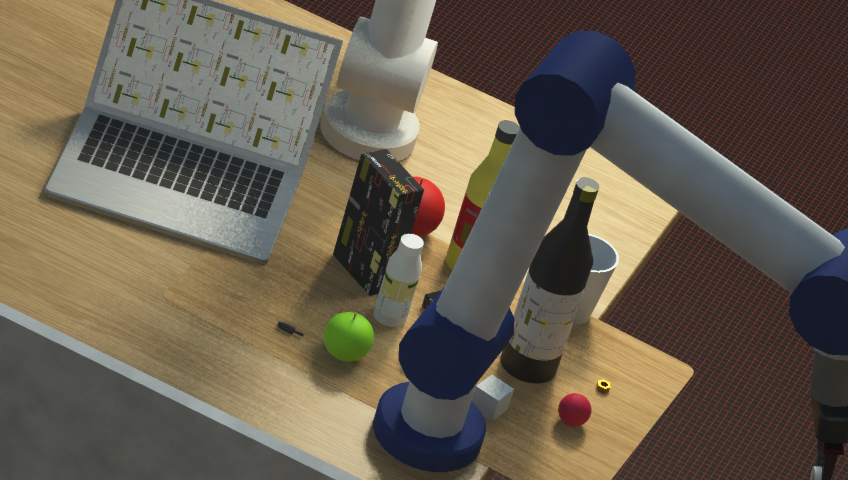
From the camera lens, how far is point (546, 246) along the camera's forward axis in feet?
15.59

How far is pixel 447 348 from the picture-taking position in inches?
179.69

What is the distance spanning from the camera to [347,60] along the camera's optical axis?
5080 mm

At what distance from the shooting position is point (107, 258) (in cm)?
485.3

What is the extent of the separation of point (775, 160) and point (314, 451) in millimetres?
2378

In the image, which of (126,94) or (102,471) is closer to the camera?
(102,471)

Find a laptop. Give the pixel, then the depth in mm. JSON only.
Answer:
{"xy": [198, 123], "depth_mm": 5072}

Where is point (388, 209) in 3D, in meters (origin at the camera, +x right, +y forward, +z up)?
(-0.046, 4.843, 0.039)

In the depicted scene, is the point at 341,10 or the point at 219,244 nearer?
the point at 219,244

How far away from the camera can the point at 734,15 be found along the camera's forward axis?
7213mm

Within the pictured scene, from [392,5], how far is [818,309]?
971 millimetres

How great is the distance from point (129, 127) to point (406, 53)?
15.27 inches

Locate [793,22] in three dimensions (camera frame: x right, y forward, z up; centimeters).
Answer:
(71.5, 724.3, 42.1)

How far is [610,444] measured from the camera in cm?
479.6

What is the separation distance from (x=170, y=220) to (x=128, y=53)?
0.27 m

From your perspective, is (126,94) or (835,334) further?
(126,94)

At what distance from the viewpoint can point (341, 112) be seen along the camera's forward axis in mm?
5168

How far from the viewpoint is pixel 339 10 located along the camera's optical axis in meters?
6.91

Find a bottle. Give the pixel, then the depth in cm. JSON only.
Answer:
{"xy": [552, 292], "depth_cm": 476.5}
